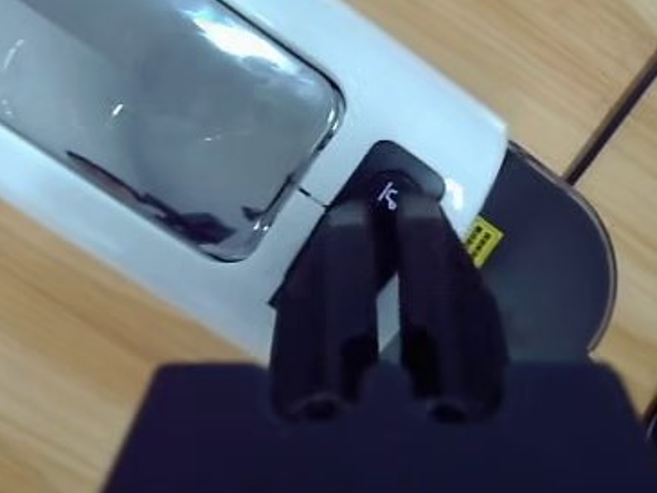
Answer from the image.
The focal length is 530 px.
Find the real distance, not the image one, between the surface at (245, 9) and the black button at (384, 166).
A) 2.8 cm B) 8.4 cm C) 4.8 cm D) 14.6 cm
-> C)
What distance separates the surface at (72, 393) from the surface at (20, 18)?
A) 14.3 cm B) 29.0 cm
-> B)
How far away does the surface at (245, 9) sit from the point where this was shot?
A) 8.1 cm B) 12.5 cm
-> B)
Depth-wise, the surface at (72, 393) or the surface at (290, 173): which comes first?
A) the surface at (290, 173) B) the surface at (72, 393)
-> A)
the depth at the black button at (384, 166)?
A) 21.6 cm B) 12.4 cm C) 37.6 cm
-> B)
